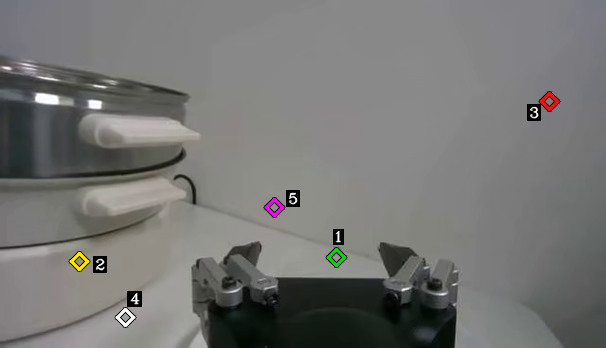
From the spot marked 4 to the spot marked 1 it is 0.308 meters.
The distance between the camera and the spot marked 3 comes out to 0.421 meters.
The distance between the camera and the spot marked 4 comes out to 0.302 meters.
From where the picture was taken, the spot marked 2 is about 0.262 meters away.
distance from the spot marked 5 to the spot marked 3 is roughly 0.450 meters
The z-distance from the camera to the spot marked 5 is 0.571 meters.
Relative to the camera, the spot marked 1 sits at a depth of 0.510 meters.
